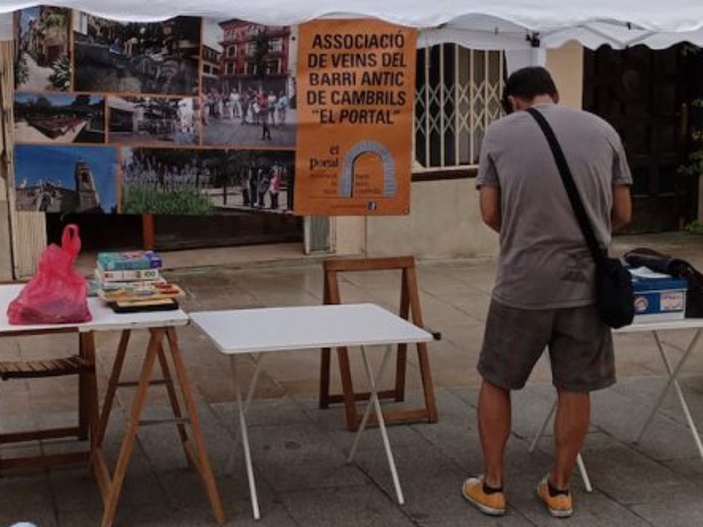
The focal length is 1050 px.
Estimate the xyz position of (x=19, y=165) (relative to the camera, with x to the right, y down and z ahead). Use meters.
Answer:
(-1.39, -0.41, 4.28)

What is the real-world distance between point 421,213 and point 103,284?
5.59 meters

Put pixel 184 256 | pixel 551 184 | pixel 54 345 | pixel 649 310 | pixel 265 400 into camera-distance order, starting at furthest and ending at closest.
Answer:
pixel 184 256 → pixel 54 345 → pixel 265 400 → pixel 649 310 → pixel 551 184

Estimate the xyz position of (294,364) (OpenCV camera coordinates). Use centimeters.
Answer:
(-33, 58, 609)

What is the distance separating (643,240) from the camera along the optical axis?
10.7 meters

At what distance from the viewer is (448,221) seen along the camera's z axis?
9.40 meters

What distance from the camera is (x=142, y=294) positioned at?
388 centimetres

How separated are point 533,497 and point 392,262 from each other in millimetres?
1293

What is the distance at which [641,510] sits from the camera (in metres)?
4.17

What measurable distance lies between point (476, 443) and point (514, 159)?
1580 millimetres

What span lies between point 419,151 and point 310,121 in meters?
5.08

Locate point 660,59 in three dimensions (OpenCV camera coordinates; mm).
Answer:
(3088, -2053, 10837)

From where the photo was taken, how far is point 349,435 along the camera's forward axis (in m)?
4.86

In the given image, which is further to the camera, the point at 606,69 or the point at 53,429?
the point at 606,69

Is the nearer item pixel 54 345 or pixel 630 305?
pixel 630 305

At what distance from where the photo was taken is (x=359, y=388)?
5659mm

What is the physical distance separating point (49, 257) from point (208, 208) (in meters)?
0.92

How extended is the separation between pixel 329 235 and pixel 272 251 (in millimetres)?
549

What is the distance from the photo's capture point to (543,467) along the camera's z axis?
4.56 m

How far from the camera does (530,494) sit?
4.28 meters

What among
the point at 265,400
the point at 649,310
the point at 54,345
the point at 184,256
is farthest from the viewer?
the point at 184,256

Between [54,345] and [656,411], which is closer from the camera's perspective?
[656,411]

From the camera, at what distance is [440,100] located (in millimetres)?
9240
